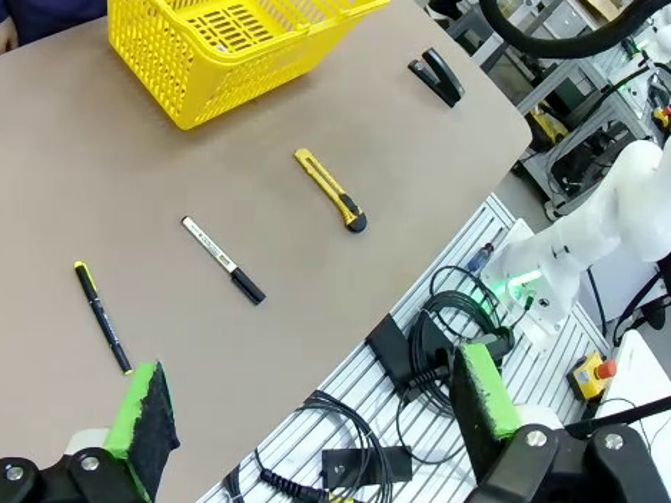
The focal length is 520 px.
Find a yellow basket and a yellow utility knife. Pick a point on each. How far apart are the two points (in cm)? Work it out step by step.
Yellow basket: pixel (229, 3), depth: about 83.6 cm
Yellow utility knife: pixel (354, 217), depth: about 71.3 cm
Gap across the image: about 40.7 cm
Depth gap = 83.6 - 71.3 = 12.3 cm
Straight-line distance = sqrt(gap across the image^2 + depth gap^2) = sqrt(40.7^2 + 12.3^2) = 42.5 cm
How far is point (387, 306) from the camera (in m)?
0.68
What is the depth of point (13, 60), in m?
0.63
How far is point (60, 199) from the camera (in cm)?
57.1
